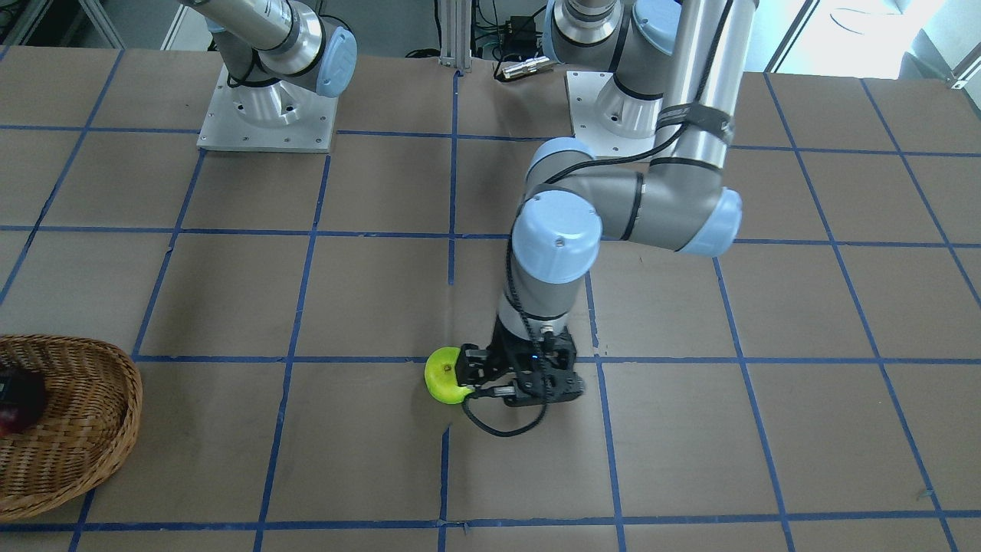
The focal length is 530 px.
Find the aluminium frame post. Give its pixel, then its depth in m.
(455, 15), 1.088 m
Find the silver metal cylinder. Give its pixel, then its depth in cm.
(529, 66), 117.8 cm
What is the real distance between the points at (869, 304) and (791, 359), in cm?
20.4
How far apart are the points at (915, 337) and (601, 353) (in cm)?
54.5
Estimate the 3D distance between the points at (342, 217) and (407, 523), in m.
0.54
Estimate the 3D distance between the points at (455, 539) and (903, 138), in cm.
122.3
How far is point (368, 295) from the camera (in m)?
0.90
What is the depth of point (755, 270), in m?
0.96
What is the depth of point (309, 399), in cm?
81.0
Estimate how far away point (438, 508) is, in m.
0.74
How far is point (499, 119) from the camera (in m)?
1.12
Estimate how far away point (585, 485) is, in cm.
76.8
